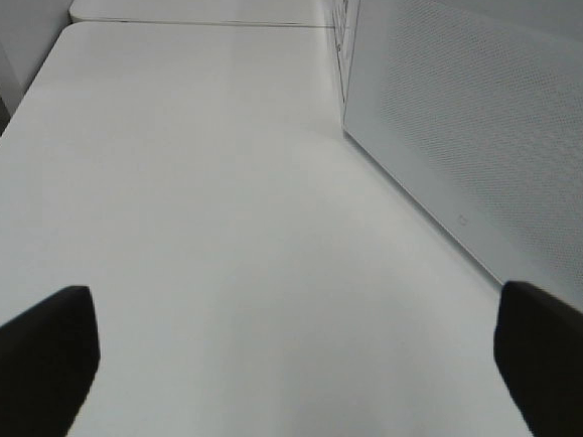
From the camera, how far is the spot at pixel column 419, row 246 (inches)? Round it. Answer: 15
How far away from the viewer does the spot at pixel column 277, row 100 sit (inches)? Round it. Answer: 20
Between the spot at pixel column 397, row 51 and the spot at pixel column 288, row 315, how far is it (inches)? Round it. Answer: 8
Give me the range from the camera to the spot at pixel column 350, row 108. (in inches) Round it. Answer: 18
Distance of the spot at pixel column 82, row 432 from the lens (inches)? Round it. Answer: 12
